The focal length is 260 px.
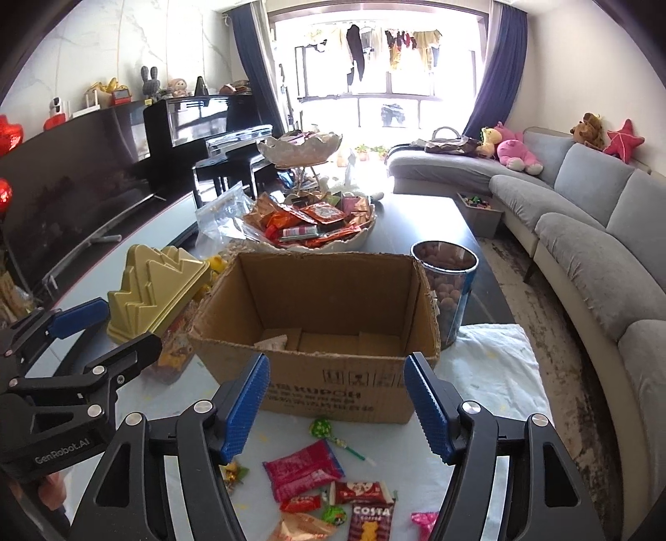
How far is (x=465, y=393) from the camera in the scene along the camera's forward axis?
0.29 metres

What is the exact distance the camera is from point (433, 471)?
0.22 meters

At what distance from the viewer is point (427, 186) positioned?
5.390 ft

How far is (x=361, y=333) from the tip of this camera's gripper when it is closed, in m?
0.26

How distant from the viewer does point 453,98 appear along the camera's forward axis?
2.58m

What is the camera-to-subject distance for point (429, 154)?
1.62 meters

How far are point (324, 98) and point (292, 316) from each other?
13.654 ft

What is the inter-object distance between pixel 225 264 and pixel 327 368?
381 millimetres

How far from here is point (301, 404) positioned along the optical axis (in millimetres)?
260

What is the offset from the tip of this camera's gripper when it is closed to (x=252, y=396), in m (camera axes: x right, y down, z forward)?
(-0.035, 0.007, -0.037)

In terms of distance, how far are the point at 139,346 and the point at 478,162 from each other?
6.690 ft

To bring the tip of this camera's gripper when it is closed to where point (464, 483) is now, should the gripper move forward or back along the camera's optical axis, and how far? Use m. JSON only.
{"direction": "back", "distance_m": 0.084}

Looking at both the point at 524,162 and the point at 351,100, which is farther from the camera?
the point at 351,100

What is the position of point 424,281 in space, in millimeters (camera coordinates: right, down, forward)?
(91, -5, 257)

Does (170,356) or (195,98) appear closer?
(170,356)

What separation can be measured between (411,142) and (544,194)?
3.942ft

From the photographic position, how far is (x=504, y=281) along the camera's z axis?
1.11 m

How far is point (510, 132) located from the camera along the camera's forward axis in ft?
5.54

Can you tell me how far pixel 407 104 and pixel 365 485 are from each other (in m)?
4.38

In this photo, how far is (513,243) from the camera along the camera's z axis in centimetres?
139.5

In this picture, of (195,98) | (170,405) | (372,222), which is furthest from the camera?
(195,98)

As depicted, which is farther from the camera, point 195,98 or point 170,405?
point 195,98

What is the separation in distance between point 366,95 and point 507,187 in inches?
123.01

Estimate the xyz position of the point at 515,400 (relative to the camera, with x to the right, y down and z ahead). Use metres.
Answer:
(0.252, 0.160, 0.272)

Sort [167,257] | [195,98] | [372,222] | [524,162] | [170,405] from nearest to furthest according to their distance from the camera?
[170,405] < [167,257] < [372,222] < [195,98] < [524,162]

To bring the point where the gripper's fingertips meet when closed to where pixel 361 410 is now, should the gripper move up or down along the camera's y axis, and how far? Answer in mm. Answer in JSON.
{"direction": "down", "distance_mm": 96}

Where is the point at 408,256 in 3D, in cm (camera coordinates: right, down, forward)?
(8.5, -3.5, 29.2)
